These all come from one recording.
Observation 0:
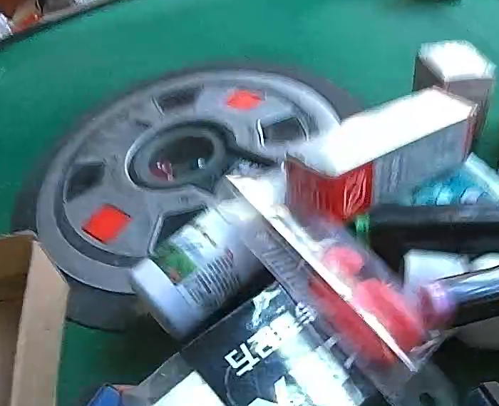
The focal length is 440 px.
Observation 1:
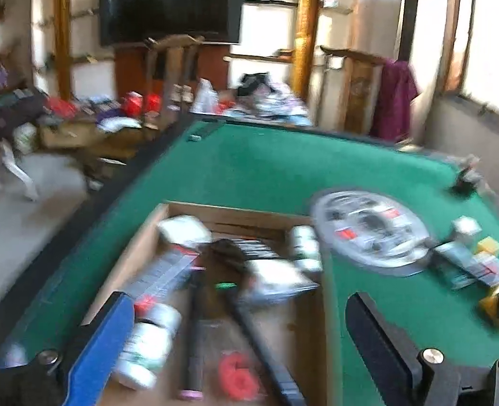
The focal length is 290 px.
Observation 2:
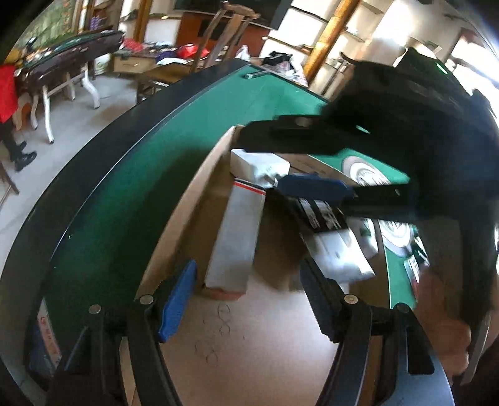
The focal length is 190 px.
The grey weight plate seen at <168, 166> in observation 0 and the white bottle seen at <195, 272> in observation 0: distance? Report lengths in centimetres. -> Roughly 12cm.
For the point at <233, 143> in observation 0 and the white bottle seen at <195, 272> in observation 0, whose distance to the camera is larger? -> The point at <233, 143> in observation 0.
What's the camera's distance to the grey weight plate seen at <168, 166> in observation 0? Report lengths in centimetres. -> Roughly 26cm.
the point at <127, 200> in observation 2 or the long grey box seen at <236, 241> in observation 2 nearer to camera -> The long grey box seen at <236, 241> in observation 2.
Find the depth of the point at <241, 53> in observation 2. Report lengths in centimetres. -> Roughly 135cm.
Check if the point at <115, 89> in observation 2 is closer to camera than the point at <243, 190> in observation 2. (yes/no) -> No.
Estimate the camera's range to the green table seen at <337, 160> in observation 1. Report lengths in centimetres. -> Roughly 65cm.
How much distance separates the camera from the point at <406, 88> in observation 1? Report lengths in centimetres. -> Roughly 119cm.
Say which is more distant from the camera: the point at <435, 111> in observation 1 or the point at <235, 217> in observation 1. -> The point at <435, 111> in observation 1.
